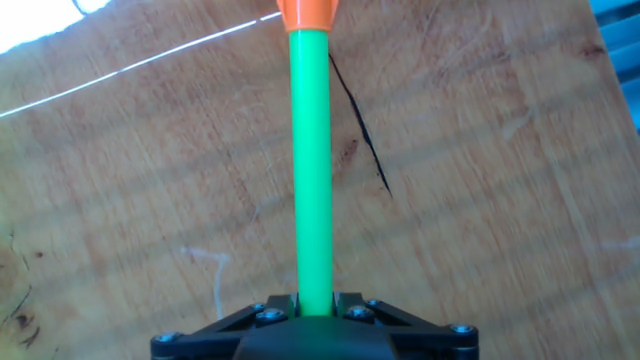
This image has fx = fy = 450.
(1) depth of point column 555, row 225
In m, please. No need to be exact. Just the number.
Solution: 0.29
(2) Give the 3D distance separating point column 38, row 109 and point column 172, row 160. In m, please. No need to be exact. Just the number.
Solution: 0.08
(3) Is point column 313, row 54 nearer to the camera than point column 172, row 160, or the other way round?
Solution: point column 313, row 54
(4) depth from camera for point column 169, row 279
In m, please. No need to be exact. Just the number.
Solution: 0.27
